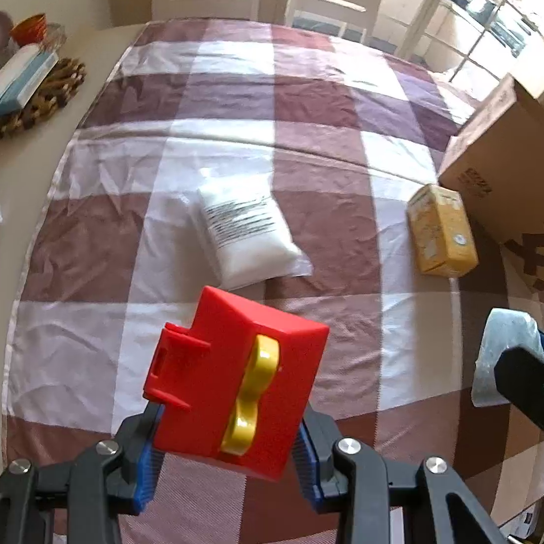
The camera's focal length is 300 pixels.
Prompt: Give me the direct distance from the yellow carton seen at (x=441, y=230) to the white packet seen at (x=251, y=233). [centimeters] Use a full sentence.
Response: The real-world distance between the yellow carton seen at (x=441, y=230) and the white packet seen at (x=251, y=233) is approximately 17.8cm.

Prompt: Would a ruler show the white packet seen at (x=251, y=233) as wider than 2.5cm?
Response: Yep

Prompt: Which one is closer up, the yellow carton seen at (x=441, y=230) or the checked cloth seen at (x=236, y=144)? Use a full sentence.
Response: Of the yellow carton seen at (x=441, y=230) and the checked cloth seen at (x=236, y=144), the shallower in depth is the yellow carton.

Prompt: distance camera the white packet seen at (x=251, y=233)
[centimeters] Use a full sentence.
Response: From the lens, the white packet seen at (x=251, y=233) is about 21.4cm away.

